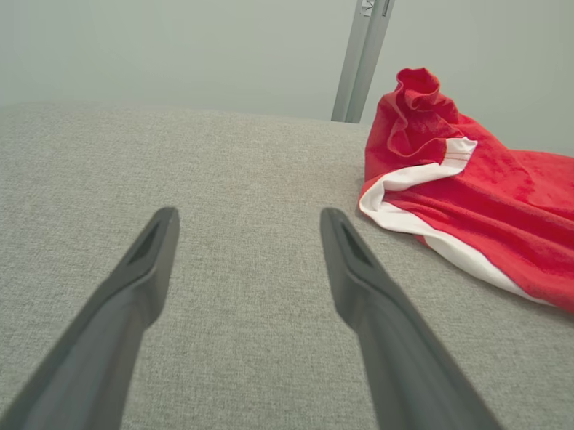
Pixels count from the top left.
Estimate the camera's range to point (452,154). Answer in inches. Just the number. 11.6
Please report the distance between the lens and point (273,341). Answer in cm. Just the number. 20.4
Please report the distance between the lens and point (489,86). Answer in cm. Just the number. 79.5
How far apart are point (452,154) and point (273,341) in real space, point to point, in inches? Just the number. 8.0
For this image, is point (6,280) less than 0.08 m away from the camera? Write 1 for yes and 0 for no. 0
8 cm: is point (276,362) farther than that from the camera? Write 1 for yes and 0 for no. 1
